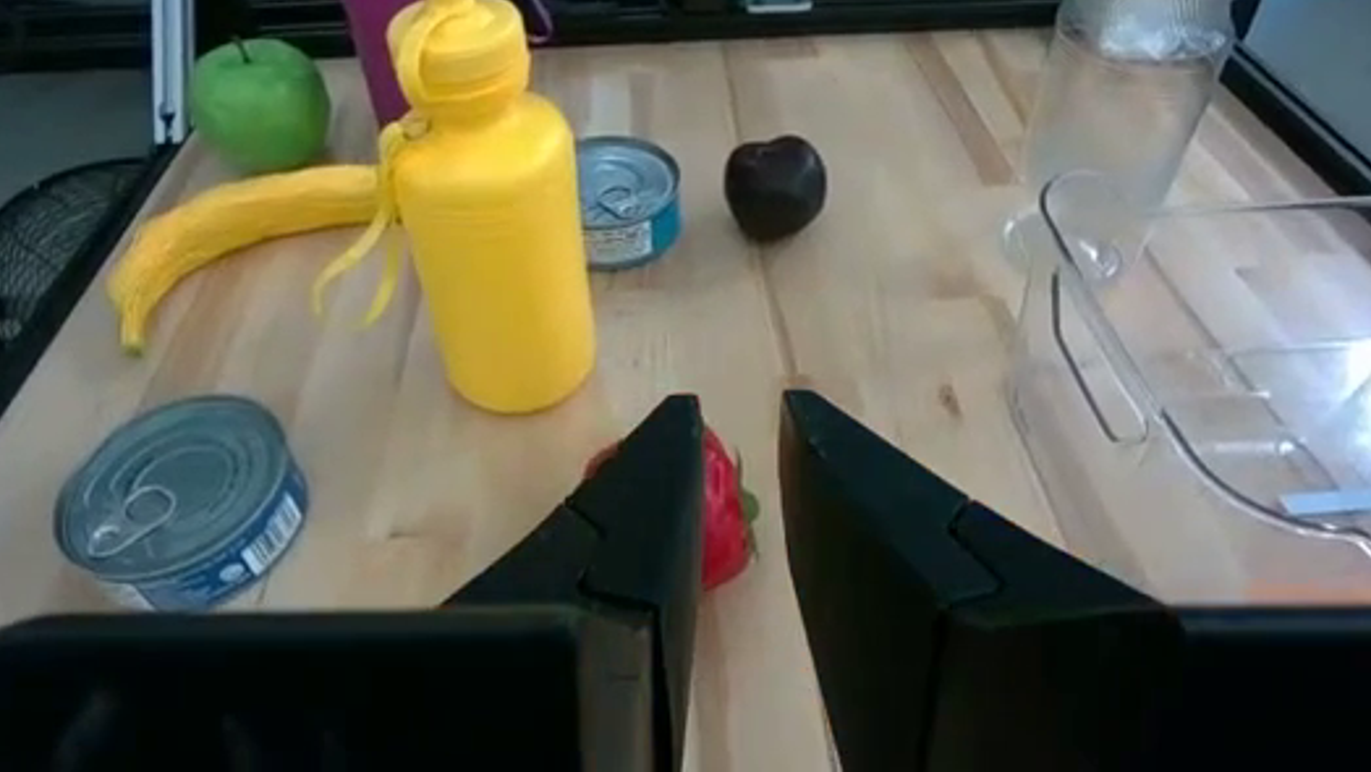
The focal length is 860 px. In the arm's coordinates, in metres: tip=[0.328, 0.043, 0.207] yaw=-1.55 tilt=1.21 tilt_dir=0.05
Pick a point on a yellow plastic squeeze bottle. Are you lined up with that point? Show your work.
Yellow plastic squeeze bottle: at (480, 147)
Where the gripper would land if it went straight down: below the image
Error right in the image: about -0.087 m
Error up in the image: about 0.197 m
Image right, in the arm's axes = (cos(yaw), sin(yaw)) = (cos(-1.55), sin(-1.55)) = (0.021, -1.000)
Image up, in the arm's axes = (-sin(yaw), cos(yaw)) = (1.000, 0.021)
Move = error right * image right + error up * image up = -0.087 * (0.021, -1.000) + 0.197 * (1.000, 0.021) = (0.195, 0.091) m
Goal = tip + move = (0.328, 0.043) + (0.195, 0.091) = (0.523, 0.134) m
Length of the move = sqrt(0.195^2 + 0.091^2) = 0.215 m
Lined up (within 0.02 m)? 0.215 >= 0.02, so no
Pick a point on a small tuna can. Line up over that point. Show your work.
Small tuna can: at (184, 501)
Where the gripper would land if it went straight down: below the image
Error right in the image: about -0.215 m
Error up in the image: about 0.125 m
Image right, in the arm's axes = (cos(yaw), sin(yaw)) = (cos(-1.55), sin(-1.55)) = (0.021, -1.000)
Image up, in the arm's axes = (-sin(yaw), cos(yaw)) = (1.000, 0.021)
Move = error right * image right + error up * image up = -0.215 * (0.021, -1.000) + 0.125 * (1.000, 0.021) = (0.120, 0.218) m
Goal = tip + move = (0.328, 0.043) + (0.120, 0.218) = (0.448, 0.261) m
Length of the move = sqrt(0.120^2 + 0.218^2) = 0.249 m
Lined up to begin with (within 0.02 m)? 0.249 >= 0.02, so no
